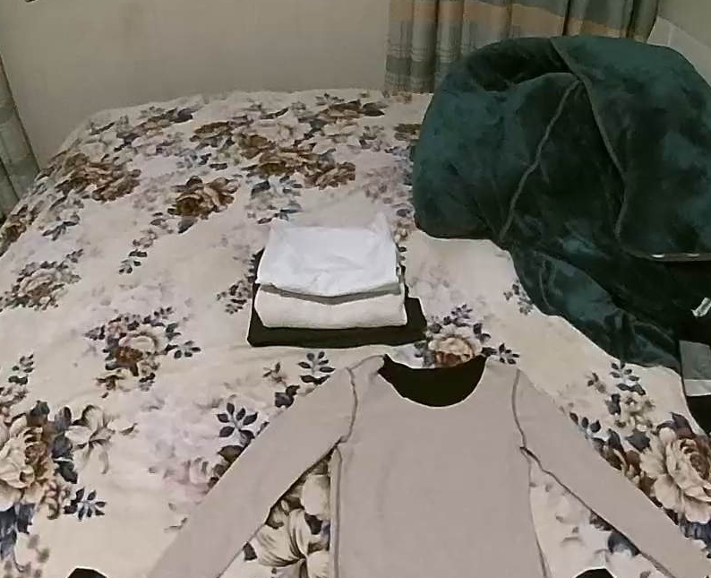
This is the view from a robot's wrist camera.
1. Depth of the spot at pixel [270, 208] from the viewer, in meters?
Around 1.197 meters.
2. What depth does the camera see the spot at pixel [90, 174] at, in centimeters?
That's 136.1 centimeters.
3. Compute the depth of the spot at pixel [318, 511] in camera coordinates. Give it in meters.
0.692 meters from the camera.
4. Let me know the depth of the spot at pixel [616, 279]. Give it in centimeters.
73.5 centimeters.
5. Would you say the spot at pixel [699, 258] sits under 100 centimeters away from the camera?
Yes.
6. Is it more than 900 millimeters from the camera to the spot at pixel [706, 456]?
No.
